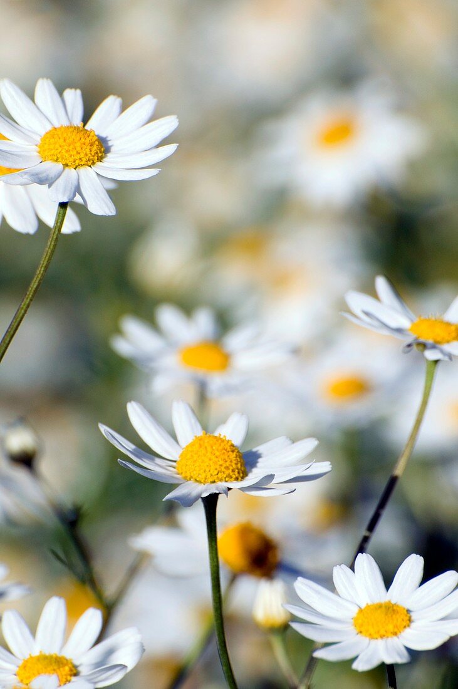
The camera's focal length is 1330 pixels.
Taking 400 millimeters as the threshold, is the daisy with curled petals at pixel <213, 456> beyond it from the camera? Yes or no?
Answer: no
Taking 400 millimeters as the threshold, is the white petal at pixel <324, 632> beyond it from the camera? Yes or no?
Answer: no
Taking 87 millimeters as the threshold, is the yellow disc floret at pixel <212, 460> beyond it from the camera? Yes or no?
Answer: yes
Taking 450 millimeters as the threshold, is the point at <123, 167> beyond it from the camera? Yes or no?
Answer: no
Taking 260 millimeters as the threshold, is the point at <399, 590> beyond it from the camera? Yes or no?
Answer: no
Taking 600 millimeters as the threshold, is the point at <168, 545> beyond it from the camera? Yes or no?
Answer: no
